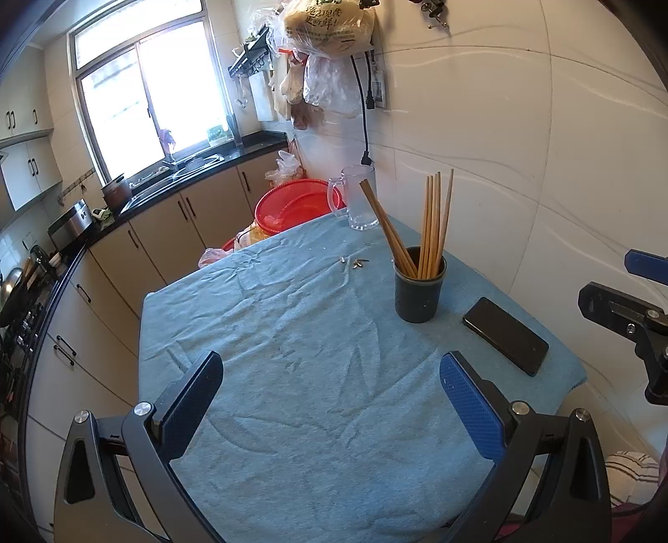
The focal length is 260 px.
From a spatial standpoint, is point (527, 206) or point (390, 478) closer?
point (390, 478)

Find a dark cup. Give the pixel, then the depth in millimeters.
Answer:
(419, 287), 352 millimeters

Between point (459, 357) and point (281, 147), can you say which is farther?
point (281, 147)

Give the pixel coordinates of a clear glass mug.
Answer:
[358, 203]

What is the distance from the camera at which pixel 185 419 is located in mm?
72

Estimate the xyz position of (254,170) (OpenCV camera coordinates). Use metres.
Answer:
(-0.464, -0.647, 1.395)

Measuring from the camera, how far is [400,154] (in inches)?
26.16

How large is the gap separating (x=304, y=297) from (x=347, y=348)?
0.146 meters

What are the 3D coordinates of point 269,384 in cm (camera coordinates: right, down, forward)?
(-9.6, 16.1, 35.9)

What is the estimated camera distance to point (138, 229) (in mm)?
1191

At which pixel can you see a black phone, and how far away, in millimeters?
(505, 336), 340 millimeters

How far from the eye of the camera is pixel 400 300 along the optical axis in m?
0.397

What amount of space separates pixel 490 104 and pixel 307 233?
0.541 metres

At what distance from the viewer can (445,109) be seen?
0.448 meters

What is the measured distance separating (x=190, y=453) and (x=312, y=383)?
0.741 feet

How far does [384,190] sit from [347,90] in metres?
0.364

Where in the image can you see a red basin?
[296,205]

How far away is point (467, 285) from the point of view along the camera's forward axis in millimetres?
448

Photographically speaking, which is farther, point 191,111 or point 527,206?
point 191,111

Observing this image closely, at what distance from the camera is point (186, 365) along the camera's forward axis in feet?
1.304

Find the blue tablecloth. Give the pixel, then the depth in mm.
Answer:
(292,334), 427 mm

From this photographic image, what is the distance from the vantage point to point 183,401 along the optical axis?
0.074 metres
